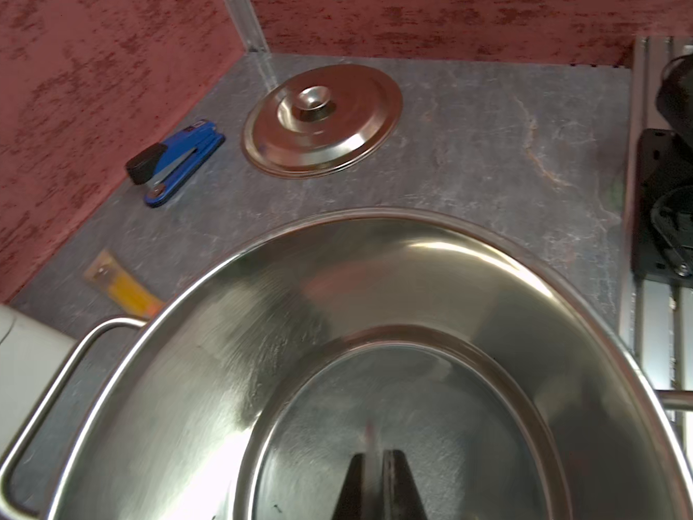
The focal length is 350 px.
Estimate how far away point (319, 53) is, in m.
0.759
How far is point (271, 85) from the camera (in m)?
0.646
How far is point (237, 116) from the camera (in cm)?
61.1
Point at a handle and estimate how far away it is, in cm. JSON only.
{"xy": [14, 513], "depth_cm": 15.9}
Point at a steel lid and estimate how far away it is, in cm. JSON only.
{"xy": [325, 118], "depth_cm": 53.4}
